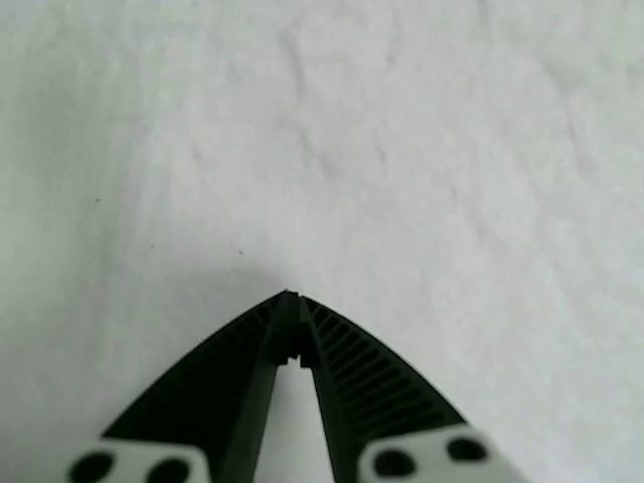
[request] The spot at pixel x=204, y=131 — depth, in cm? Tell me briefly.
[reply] 16 centimetres or so.
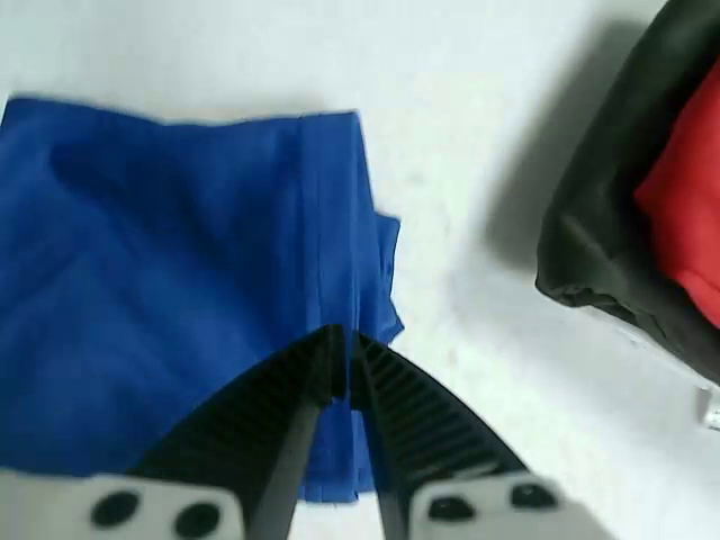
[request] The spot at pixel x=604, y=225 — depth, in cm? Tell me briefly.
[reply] 18 centimetres or so.
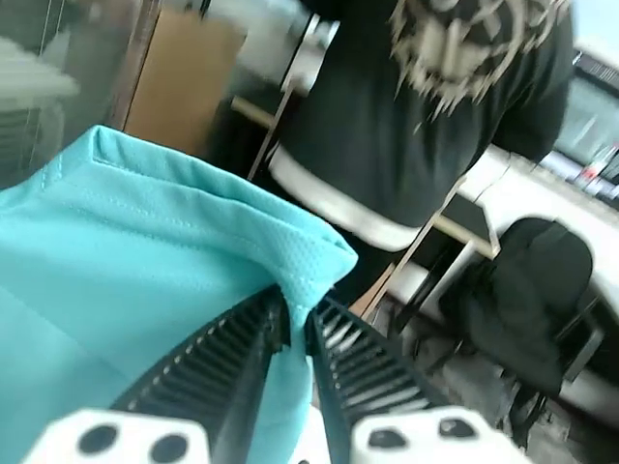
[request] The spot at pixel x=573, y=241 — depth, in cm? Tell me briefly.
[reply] 177 centimetres or so.
